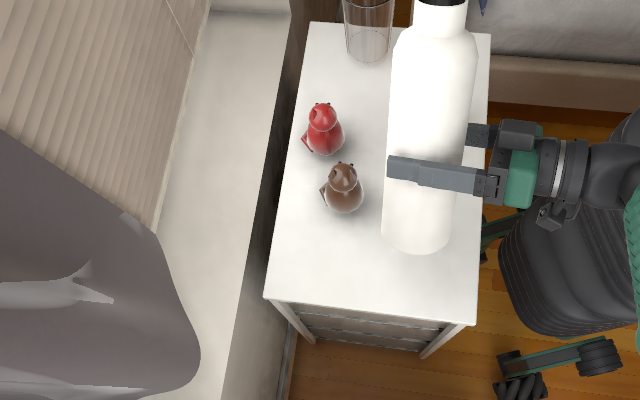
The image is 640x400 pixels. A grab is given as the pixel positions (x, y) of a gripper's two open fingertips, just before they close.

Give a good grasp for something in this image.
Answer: [[303, 111], [347, 122]]

